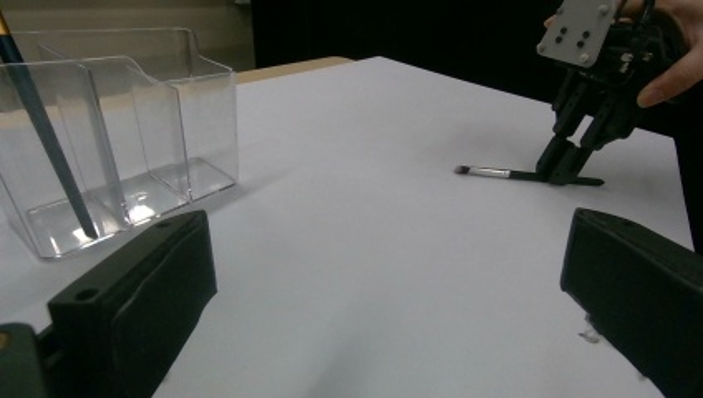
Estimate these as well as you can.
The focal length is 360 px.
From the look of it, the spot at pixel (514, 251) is 254 mm from the camera.
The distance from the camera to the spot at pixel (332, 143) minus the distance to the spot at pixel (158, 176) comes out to 142 mm.
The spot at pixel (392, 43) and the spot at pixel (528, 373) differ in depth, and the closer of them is the spot at pixel (528, 373).
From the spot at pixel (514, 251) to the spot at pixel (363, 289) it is 119 mm.
